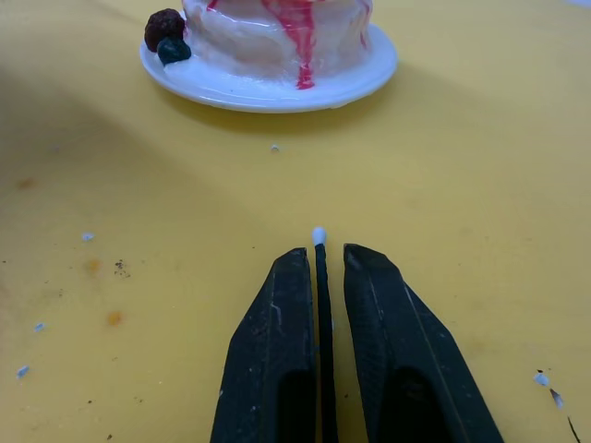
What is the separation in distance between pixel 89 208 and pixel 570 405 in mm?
143

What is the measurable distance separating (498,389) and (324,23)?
135 millimetres

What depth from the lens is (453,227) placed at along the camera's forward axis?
0.383ft

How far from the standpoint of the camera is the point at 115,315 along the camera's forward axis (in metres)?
0.09

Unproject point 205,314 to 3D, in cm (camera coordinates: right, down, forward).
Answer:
(-2.3, 2.5, 9.2)

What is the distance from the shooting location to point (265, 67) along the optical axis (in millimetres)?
147

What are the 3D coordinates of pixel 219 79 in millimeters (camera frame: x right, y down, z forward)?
(-32, -58, 151)

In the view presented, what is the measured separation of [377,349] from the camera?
0.07 m

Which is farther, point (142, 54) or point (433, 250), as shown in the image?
point (142, 54)

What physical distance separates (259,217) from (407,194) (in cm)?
5.2

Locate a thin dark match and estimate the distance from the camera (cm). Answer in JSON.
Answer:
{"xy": [319, 244], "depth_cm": 10.9}

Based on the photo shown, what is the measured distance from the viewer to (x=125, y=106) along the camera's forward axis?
158 mm

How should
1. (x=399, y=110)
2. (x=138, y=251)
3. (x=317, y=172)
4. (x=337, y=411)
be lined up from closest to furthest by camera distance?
(x=337, y=411), (x=138, y=251), (x=317, y=172), (x=399, y=110)

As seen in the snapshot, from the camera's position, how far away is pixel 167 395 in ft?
0.26

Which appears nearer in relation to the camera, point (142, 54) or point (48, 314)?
point (48, 314)

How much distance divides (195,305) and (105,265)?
3.1cm

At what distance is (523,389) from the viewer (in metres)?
0.08

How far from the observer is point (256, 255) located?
10.5cm
